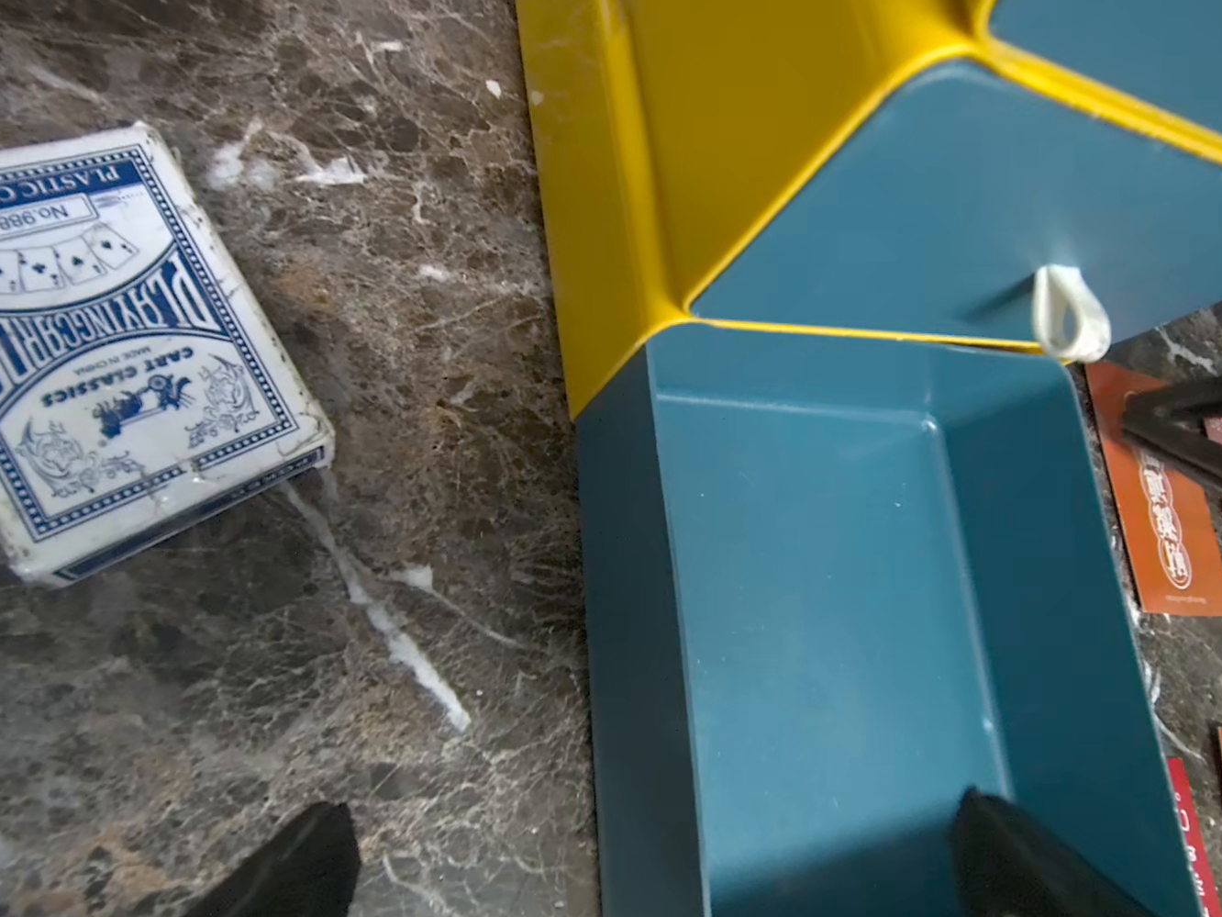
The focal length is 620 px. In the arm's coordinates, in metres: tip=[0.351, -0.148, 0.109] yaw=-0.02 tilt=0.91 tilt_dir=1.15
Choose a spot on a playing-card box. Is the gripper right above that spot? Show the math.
Playing-card box: at (66, 351)
Where the gripper would land: (497, 773)
Gap right in the picture: about -0.112 m
Gap up in the picture: about 0.088 m
Picture right, in the arm's axes = (cos(yaw), sin(yaw)) = (cos(-0.02), sin(-0.02)) = (1.000, -0.020)
Picture up, in the arm's axes = (-sin(yaw), cos(yaw)) = (0.020, 1.000)
Move = gap right * picture right + gap up * picture up = -0.112 * (1.000, -0.020) + 0.088 * (0.020, 1.000) = (-0.110, 0.090) m
Goal = tip + move = (0.351, -0.148) + (-0.110, 0.090) = (0.241, -0.058) m
Distance to move = sqrt((-0.110)^2 + 0.090^2) = 0.142 m
Lined up (within 0.02 m)? 0.142 >= 0.02, so no
